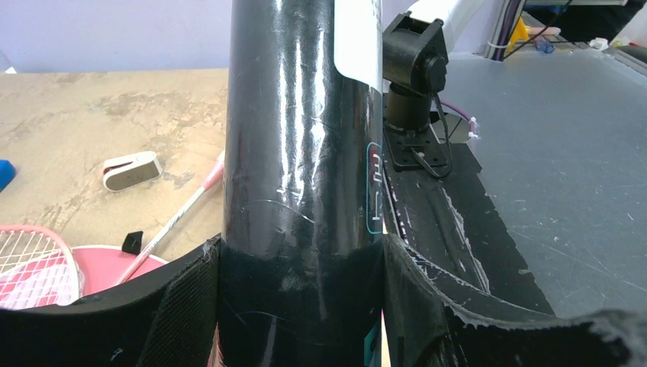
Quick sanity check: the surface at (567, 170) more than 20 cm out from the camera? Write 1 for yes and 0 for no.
1
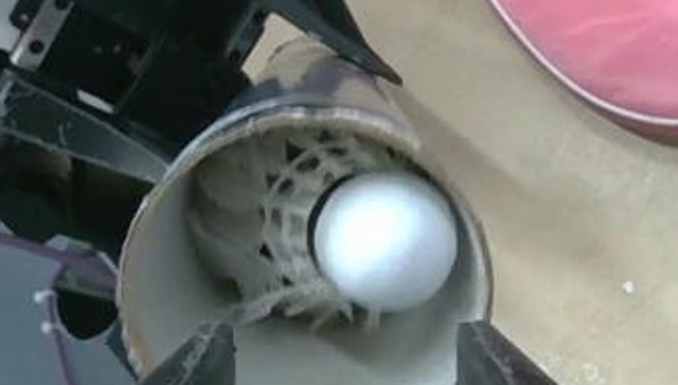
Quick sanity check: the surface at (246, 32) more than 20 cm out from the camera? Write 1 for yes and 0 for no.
1
